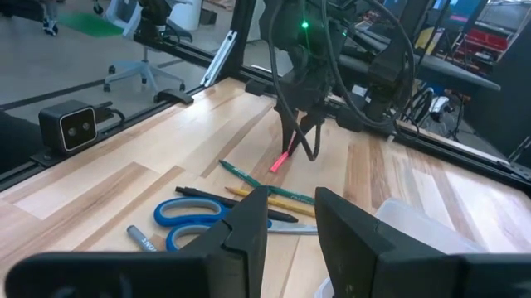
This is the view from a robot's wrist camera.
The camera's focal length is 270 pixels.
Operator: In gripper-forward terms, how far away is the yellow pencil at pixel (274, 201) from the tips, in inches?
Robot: Looking down the gripper's axis, the fingertips are behind the yellow pencil at pixel (274, 201) by 7.8 in.
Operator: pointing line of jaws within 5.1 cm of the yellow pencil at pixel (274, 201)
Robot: Nope.
